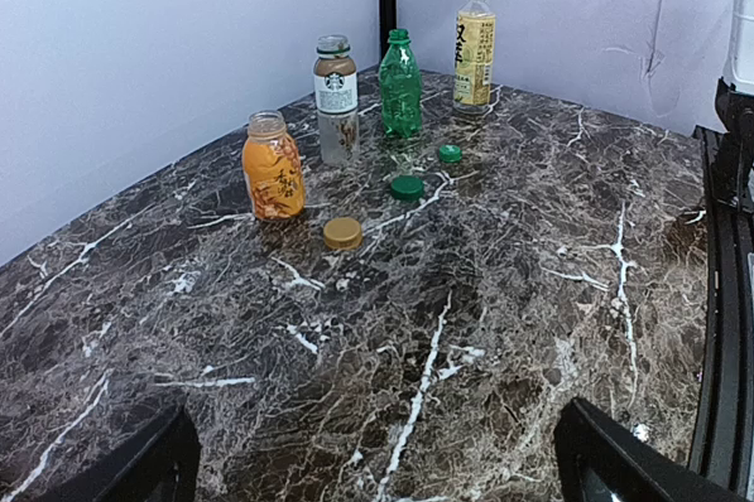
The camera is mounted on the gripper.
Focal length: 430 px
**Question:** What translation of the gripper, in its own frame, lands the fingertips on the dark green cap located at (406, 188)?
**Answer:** The TCP reaches the dark green cap located at (406, 188) after a tool-frame translation of 39 mm right, 104 mm down and 406 mm forward.

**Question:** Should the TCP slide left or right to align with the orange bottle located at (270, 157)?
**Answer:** Confirmed: left.

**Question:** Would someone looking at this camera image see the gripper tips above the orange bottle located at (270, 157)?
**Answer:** Nope.

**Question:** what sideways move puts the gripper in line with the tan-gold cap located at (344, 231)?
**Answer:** Probably 29 mm left.

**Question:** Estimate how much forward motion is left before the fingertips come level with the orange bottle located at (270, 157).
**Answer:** The orange bottle located at (270, 157): 349 mm.

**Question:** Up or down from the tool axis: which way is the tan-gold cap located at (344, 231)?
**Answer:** In the tool frame, the vertical direction toward the tan-gold cap located at (344, 231) is down.

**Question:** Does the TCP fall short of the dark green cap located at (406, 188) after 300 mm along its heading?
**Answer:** yep

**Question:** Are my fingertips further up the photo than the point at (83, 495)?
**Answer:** Yep.

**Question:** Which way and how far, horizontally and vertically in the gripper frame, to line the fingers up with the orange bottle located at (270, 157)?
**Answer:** To line the gripper up with the orange bottle located at (270, 157) in its own frame, it should move 103 mm left and 46 mm down.

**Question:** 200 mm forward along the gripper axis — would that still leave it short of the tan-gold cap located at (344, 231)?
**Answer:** yep

